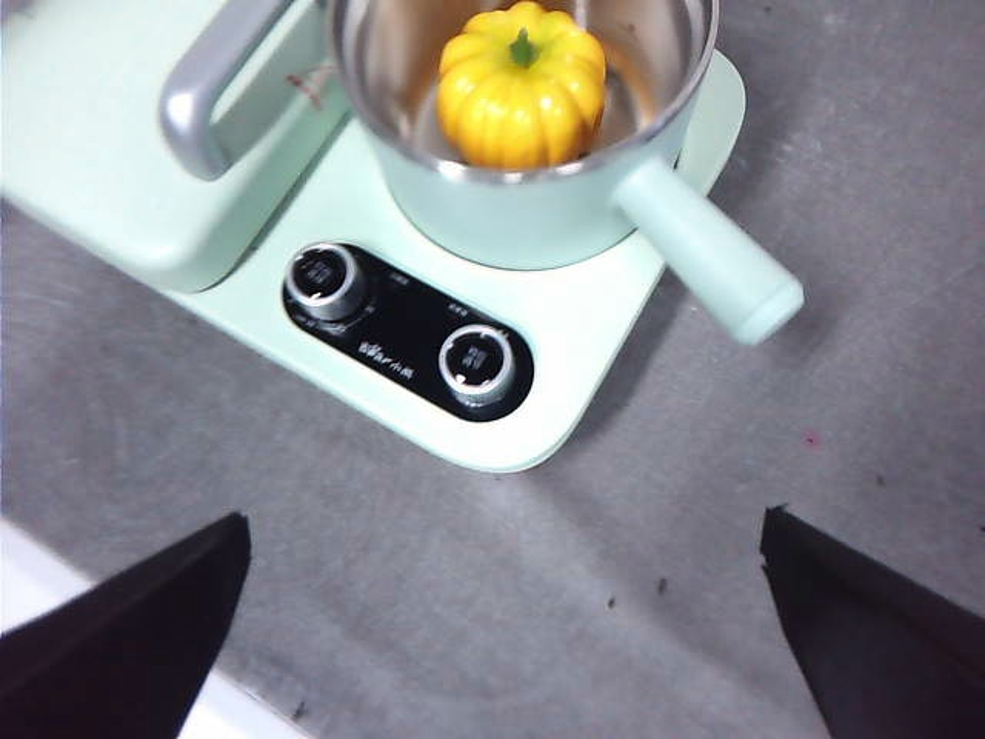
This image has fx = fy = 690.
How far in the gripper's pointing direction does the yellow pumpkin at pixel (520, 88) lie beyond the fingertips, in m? 0.224 m
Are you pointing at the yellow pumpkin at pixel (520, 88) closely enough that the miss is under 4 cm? no
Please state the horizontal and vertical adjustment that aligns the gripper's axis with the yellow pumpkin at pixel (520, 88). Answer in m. 0.007 m right and 0.076 m up
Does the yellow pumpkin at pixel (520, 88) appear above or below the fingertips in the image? above
